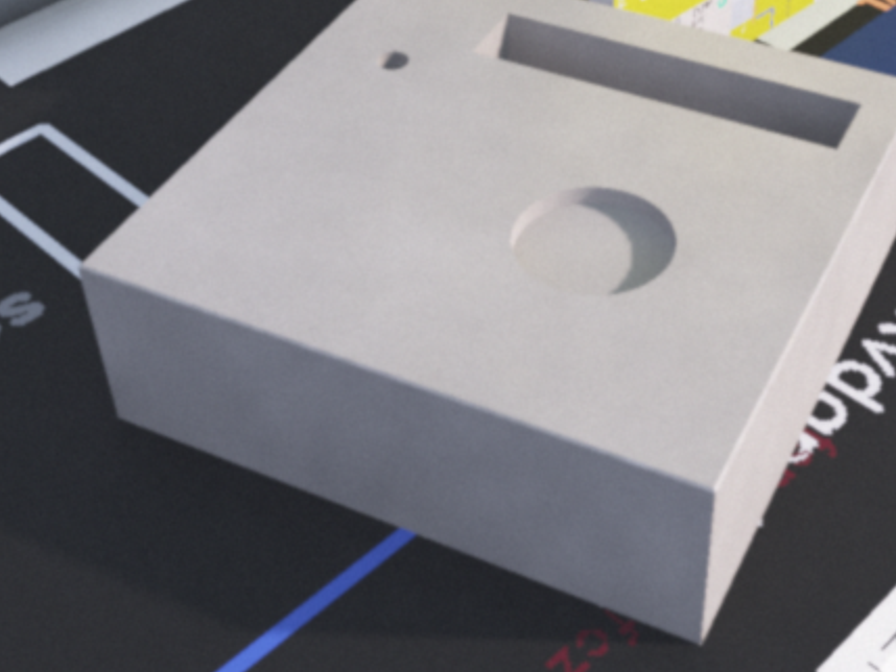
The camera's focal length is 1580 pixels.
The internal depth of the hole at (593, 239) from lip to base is 0.4 centimeters.
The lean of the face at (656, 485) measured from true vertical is 1 degree.
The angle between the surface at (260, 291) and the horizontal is 0 degrees.
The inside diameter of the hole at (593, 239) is 3.1 centimeters.
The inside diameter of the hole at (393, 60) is 0.7 centimeters.
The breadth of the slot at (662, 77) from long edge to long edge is 1.7 centimeters.
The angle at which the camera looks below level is 44 degrees.
